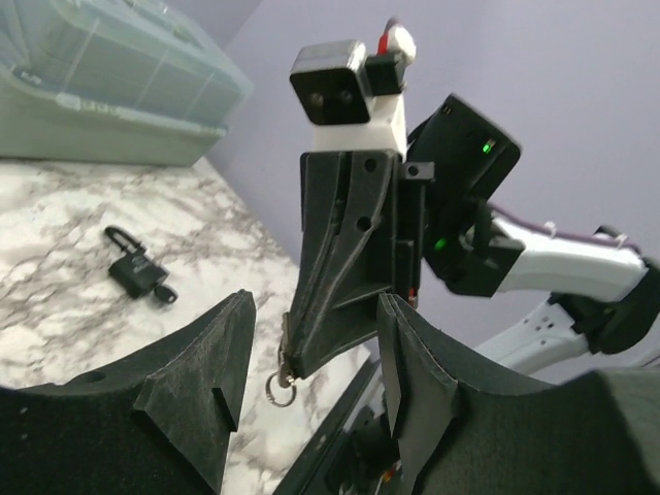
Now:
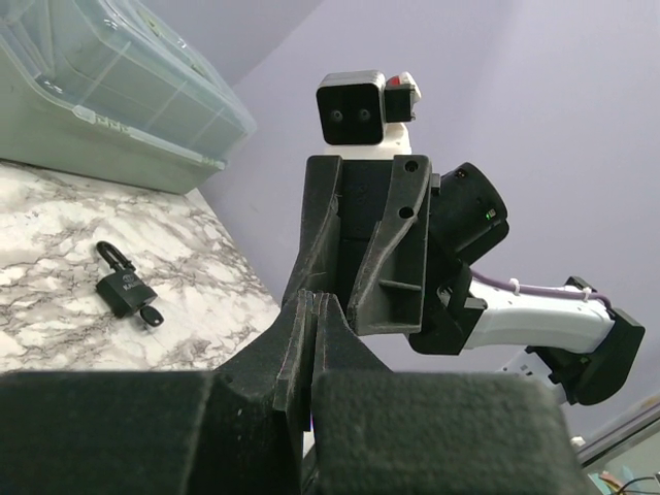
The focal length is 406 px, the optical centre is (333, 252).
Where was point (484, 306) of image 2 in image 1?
moved
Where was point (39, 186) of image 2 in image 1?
[42, 178]
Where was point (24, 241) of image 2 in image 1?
[32, 236]
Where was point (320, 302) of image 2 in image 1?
moved
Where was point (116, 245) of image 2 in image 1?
[125, 228]
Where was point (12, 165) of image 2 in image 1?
[13, 161]
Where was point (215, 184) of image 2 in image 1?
[222, 149]
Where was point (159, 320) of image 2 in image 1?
[173, 296]
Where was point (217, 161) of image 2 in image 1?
[217, 128]
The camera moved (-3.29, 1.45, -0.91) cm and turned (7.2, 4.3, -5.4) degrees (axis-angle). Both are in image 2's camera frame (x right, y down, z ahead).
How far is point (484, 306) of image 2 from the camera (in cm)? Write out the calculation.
Match in image 1: it moved, so can't triangulate
Depth by eye ≈ 36.4 cm
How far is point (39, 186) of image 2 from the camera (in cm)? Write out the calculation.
Match in image 1: (42, 178)
Lens distortion: small
Without the rotation = (42, 178) rotated by (-7.2, -4.3, 5.4) degrees = (6, 198)
Parallax in x = 6 - 39 = -33 px
Pixels from centre = 6 - 333 = -327 px
Depth = (focal length × move right - pixels from centre × move ahead) / parallax = (406 × (-3.29) - (-327) × (-0.91)) / (-33) = (-1335.74 - 297.57) / (-33) = -1633.31 / (-33) = 49.5 cm
